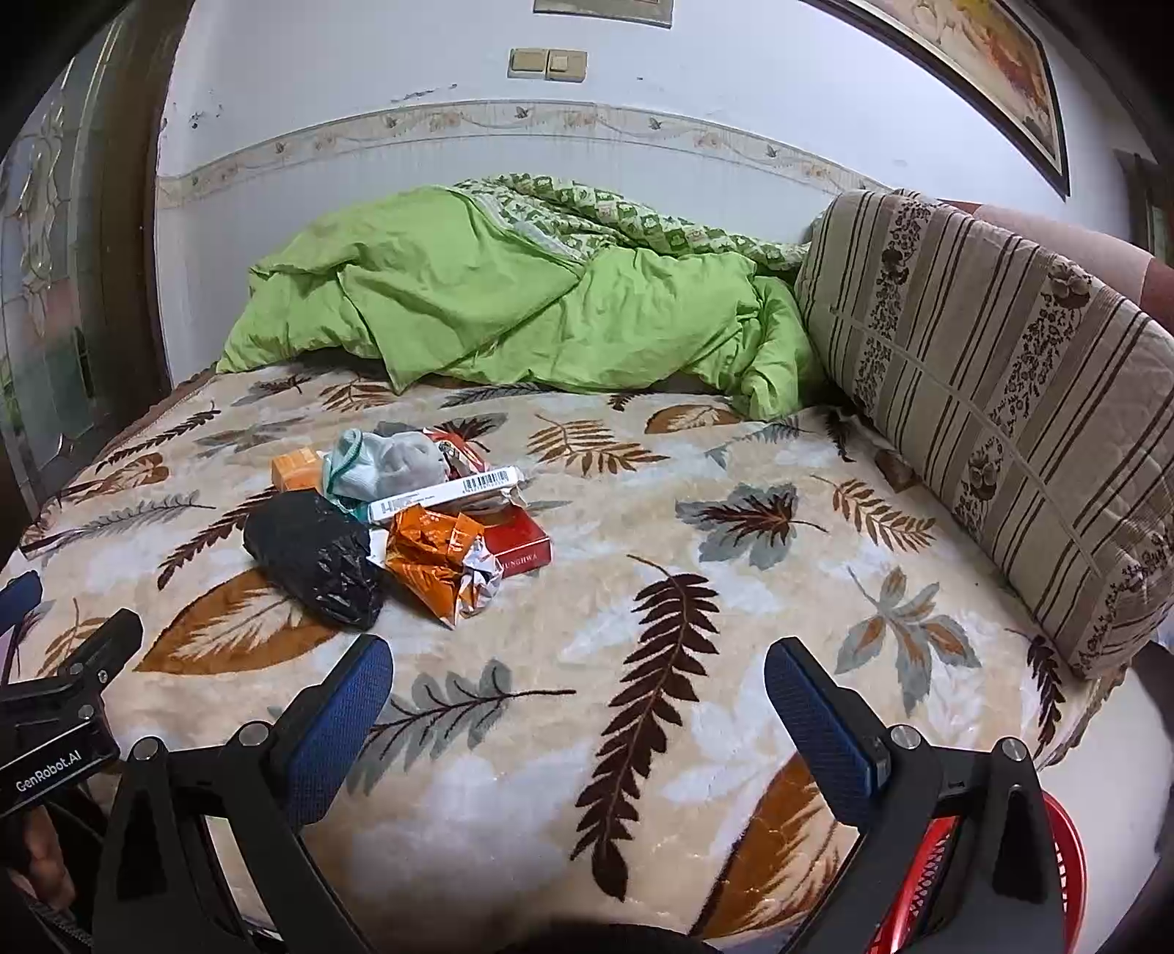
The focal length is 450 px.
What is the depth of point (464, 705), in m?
0.220
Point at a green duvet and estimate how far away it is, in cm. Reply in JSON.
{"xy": [503, 279], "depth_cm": 62.8}
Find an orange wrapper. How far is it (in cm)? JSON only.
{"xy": [442, 558], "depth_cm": 26.0}
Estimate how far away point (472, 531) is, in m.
0.274
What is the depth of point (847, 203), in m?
0.499
